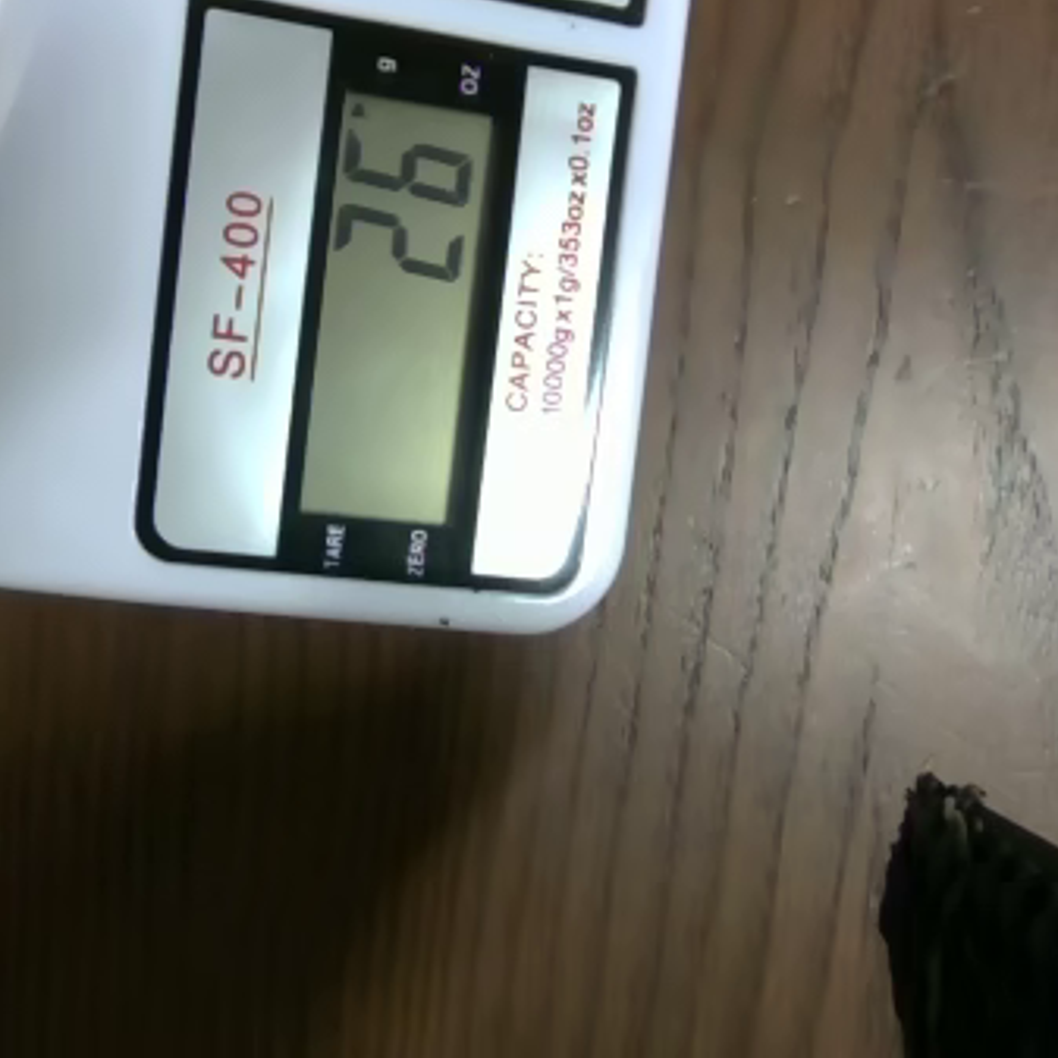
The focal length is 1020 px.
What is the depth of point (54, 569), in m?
0.123
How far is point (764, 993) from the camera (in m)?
0.154
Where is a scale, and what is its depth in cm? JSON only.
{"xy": [237, 381], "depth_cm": 12.5}
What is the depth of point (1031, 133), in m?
0.150
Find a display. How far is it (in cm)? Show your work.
Position in the image: (409, 145)
Endpoints: (370, 520), (420, 106)
Size in the image = √((420 - 370)² + (520 - 106)²) = 417 px
True size ≈ 5.2 cm
Depth = focal length · true size / size in the image = 1020 · 5.2 / 417 = 12.7 cm
